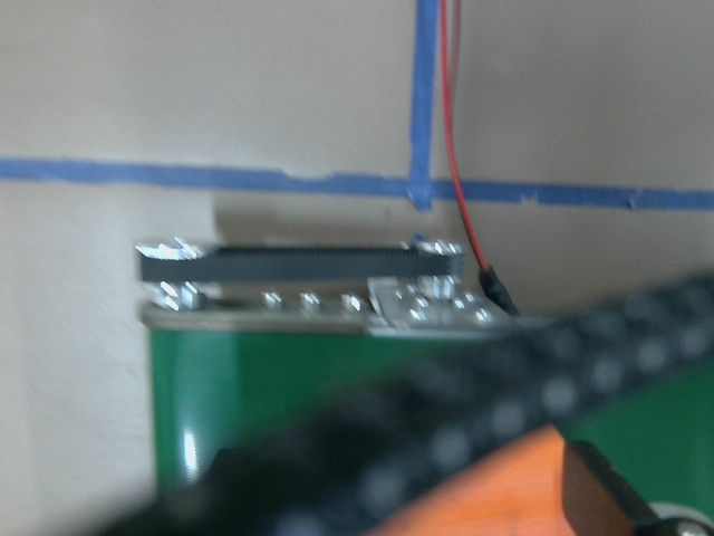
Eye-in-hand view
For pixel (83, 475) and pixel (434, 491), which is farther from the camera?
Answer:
pixel (83, 475)
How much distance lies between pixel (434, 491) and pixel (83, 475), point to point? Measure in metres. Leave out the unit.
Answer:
0.206
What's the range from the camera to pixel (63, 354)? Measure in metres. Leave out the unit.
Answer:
0.251
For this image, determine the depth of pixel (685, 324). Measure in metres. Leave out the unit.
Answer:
0.187
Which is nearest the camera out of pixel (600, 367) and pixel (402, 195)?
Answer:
pixel (600, 367)
